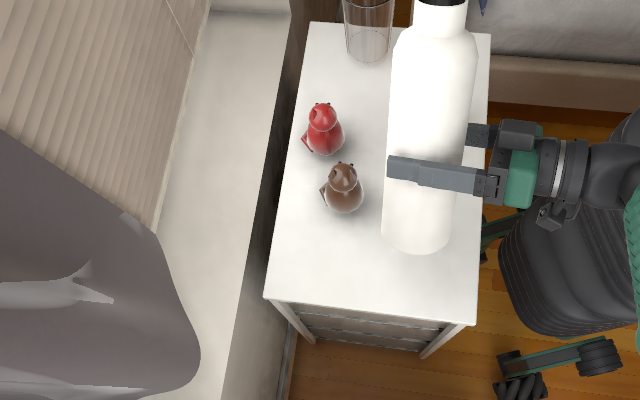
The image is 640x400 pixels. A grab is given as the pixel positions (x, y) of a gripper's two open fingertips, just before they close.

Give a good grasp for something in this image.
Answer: [[303, 111], [347, 122]]

